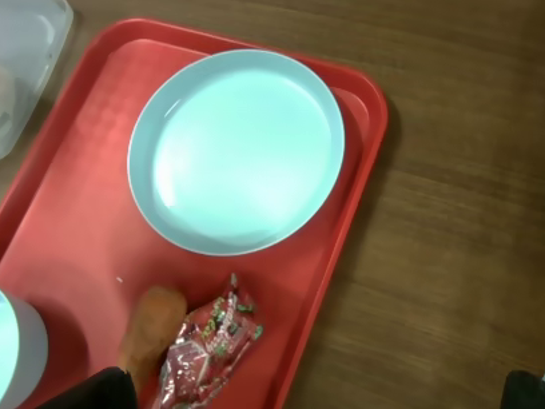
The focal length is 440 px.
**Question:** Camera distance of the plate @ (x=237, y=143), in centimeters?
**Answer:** 37.8 cm

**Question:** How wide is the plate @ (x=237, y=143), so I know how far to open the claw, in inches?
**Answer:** 7.2 in

